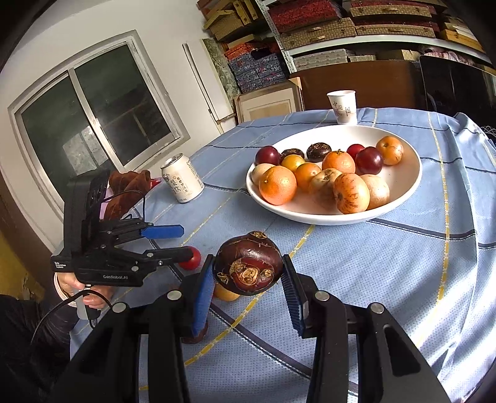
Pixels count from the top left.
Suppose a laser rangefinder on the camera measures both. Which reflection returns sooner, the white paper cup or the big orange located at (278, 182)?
the big orange
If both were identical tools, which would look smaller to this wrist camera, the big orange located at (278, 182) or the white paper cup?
the white paper cup
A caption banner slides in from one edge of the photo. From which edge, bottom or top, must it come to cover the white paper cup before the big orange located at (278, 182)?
top
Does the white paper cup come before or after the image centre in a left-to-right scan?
after
